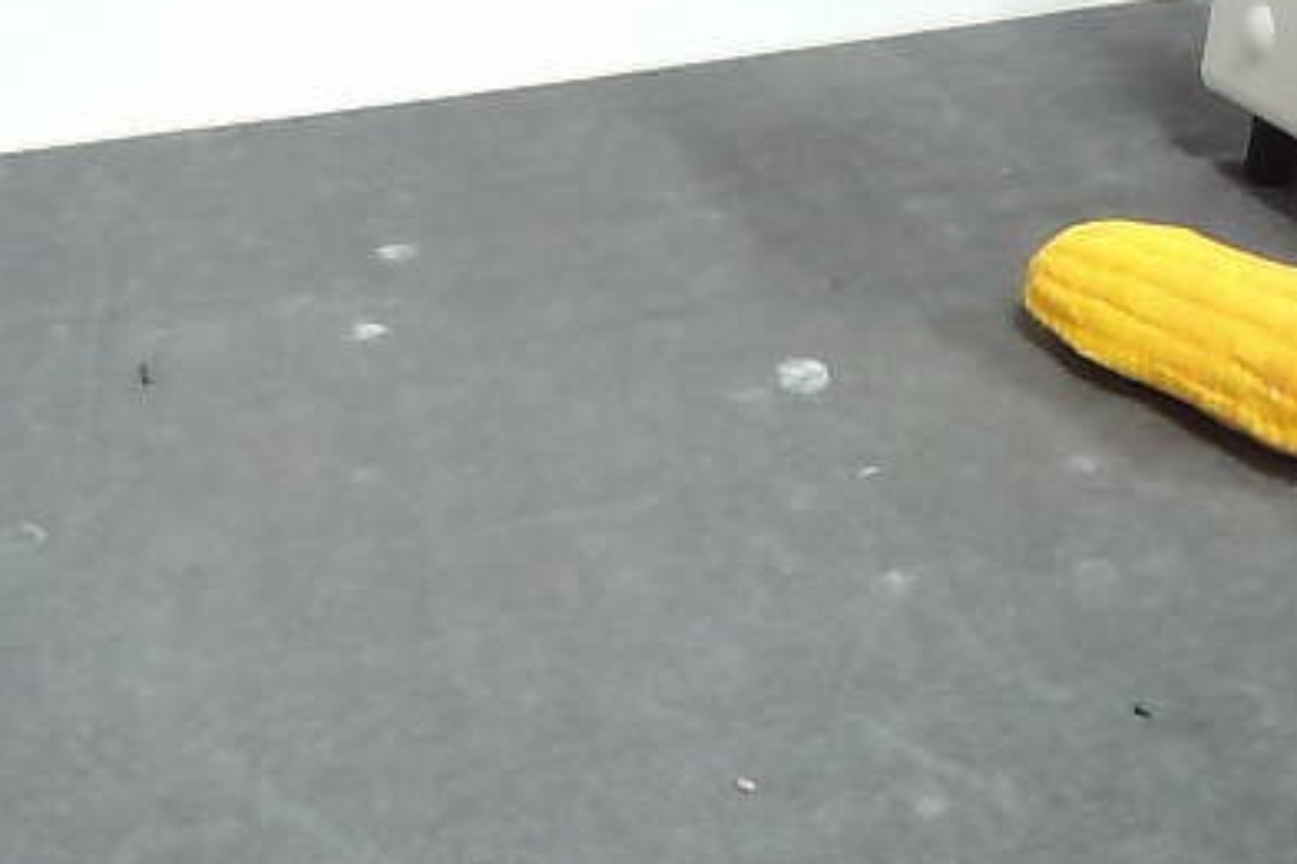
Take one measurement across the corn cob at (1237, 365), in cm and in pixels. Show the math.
Real size ≈ 4.5 cm
Edges: (1218, 423), (1272, 260)
Apparent size = sqrt((1272 - 1218)^2 + (423 - 260)^2) = 172 px
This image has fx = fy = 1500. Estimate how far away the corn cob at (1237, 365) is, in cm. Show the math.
Distance from the camera = focal length * real size / apparent size = 1500 * 4.5 / 172 = 39.2 cm
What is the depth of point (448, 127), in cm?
68.4
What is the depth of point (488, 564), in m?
0.383
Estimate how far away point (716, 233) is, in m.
0.552
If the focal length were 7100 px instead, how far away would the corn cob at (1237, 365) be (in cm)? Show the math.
Distance from the camera = focal length * real size / apparent size = 7100 * 4.5 / 172 = 185.8 cm
